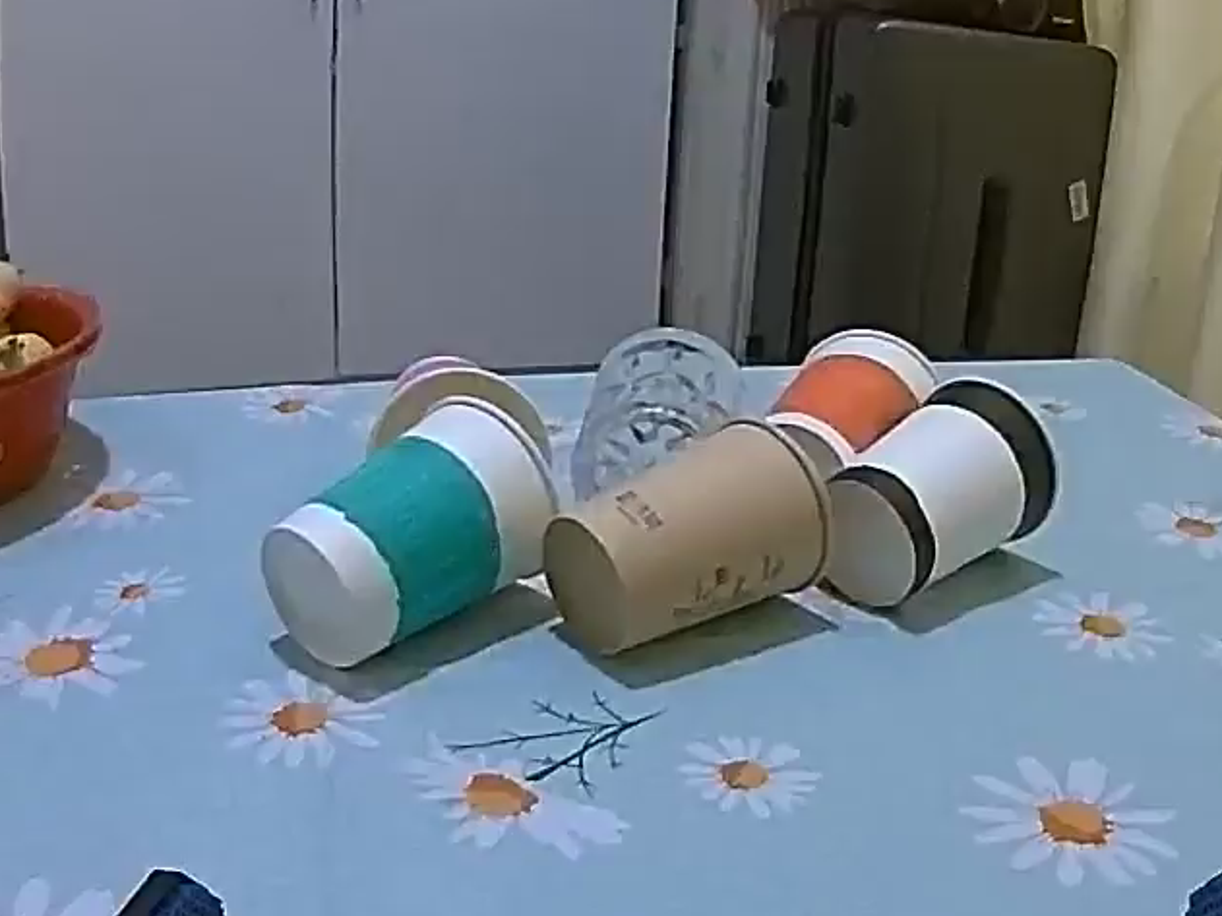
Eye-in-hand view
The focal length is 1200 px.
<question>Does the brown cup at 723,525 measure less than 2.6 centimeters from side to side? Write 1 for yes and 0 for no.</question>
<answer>0</answer>
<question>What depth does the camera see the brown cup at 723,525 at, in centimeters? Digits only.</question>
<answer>41</answer>
